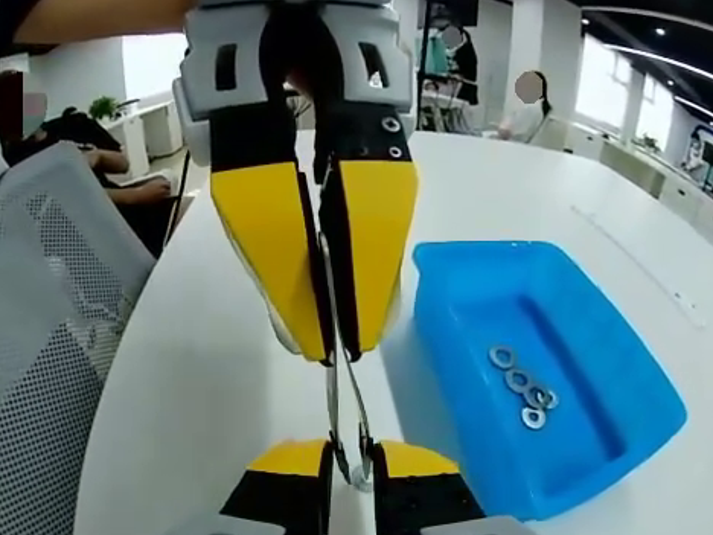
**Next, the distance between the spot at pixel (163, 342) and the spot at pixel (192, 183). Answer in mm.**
2718 millimetres

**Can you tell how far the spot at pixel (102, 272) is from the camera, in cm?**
22.7 centimetres

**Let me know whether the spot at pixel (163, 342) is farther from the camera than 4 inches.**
yep

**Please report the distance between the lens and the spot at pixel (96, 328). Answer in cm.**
20.6 centimetres

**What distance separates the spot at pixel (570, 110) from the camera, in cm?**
326.9 centimetres

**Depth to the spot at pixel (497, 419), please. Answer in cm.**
11.1 centimetres

